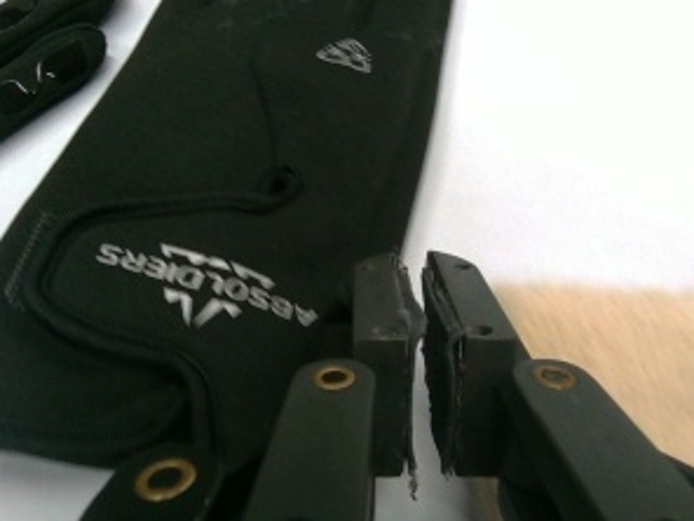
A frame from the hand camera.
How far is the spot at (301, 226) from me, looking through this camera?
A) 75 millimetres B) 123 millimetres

B

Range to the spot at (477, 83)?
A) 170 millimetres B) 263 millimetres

A

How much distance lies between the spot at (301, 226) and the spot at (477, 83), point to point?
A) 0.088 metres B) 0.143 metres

A

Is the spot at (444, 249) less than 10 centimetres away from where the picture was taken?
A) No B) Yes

A

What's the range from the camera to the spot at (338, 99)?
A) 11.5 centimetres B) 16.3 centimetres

B

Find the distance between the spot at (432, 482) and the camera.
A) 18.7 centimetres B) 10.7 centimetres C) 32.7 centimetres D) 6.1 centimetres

B

